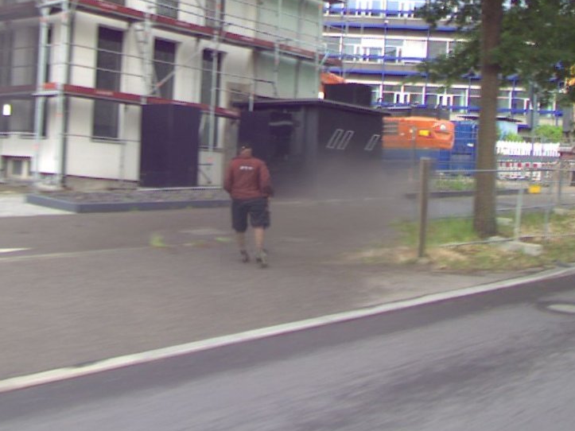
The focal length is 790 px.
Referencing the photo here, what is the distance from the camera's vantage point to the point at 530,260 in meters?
11.4

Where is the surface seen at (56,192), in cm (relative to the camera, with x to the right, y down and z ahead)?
(-509, -47, 1691)

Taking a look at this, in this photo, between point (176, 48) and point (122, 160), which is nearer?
point (122, 160)

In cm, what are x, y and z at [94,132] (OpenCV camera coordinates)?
(-480, -197, 1917)

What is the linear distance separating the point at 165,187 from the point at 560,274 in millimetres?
8727

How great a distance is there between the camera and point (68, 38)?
18027 mm

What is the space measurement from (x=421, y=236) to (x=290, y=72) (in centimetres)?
1320

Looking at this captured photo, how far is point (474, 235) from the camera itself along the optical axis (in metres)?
12.2

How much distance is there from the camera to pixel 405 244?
10874mm

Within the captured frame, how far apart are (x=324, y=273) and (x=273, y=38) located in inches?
618

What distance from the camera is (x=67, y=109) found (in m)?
18.1

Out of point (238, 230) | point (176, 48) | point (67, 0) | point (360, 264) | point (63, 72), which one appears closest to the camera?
point (360, 264)

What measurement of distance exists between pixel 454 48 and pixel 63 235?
11455mm

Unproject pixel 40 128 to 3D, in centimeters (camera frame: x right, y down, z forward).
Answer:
(-561, -190, 1737)

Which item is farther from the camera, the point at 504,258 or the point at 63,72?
the point at 63,72

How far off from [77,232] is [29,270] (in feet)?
9.56

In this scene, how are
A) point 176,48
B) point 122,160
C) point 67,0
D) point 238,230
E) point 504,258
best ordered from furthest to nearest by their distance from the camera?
point 176,48 → point 122,160 → point 67,0 → point 238,230 → point 504,258

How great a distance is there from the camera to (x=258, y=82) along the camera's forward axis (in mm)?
23499

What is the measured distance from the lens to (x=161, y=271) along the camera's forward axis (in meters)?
8.66

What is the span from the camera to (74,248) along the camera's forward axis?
31.1ft

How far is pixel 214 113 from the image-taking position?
830 inches

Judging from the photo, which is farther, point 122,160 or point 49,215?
point 122,160

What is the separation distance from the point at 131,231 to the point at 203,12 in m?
9.82
